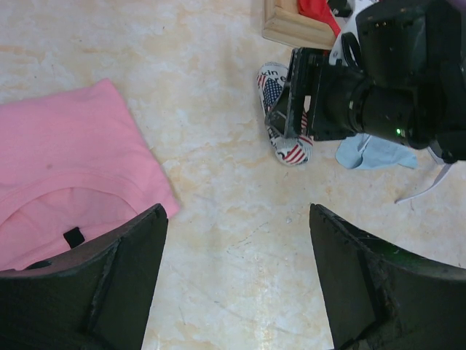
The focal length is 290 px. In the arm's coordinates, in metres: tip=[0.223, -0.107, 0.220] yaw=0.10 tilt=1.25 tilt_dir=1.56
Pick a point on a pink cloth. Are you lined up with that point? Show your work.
Pink cloth: pixel (78, 165)
Where the gripper would land, going straight down: (186, 252)
Offset right in the image ~ -0.126 m
Offset up in the image ~ 0.083 m
Image right, in the arm's axes = (cos(yaw), sin(yaw)) = (cos(0.10), sin(0.10)) = (0.995, 0.100)
Image up, in the arm's axes = (-sin(yaw), cos(yaw)) = (-0.100, 0.995)
Move = offset right * image right + offset up * image up = -0.126 * (0.995, 0.100) + 0.083 * (-0.100, 0.995) = (-0.134, 0.070) m
Goal = tip + move = (0.223, -0.107) + (-0.134, 0.070) = (0.089, -0.037) m
Distance to move = sqrt((-0.134)**2 + 0.070**2) = 0.151 m
Lined up (within 0.02 m)? 0.151 >= 0.02, so no
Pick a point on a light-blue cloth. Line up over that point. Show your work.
Light-blue cloth: pixel (381, 153)
Where the gripper would land, going straight down: (186, 252)
Offset right in the image ~ 0.312 m
Offset up in the image ~ 0.168 m
Image right, in the arm's axes = (cos(yaw), sin(yaw)) = (cos(0.10), sin(0.10)) = (0.995, 0.100)
Image up, in the arm's axes = (-sin(yaw), cos(yaw)) = (-0.100, 0.995)
Move = offset right * image right + offset up * image up = 0.312 * (0.995, 0.100) + 0.168 * (-0.100, 0.995) = (0.294, 0.198) m
Goal = tip + move = (0.223, -0.107) + (0.294, 0.198) = (0.517, 0.091) m
Distance to move = sqrt(0.294**2 + 0.198**2) = 0.354 m
Already lined up (within 0.02 m)? 0.354 >= 0.02, so no
